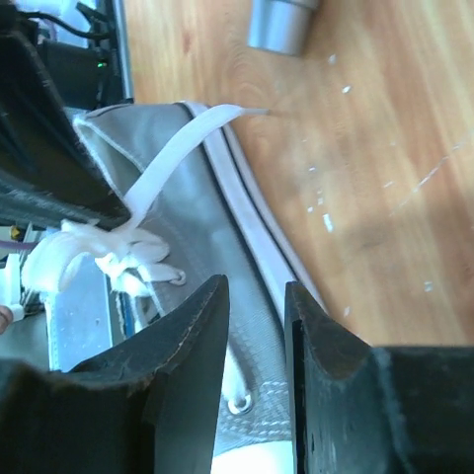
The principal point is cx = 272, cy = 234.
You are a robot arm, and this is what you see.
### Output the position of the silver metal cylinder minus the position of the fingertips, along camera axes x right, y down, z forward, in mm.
(13, -107, 31)

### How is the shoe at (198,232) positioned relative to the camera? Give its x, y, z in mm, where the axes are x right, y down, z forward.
(-35, -1, 206)

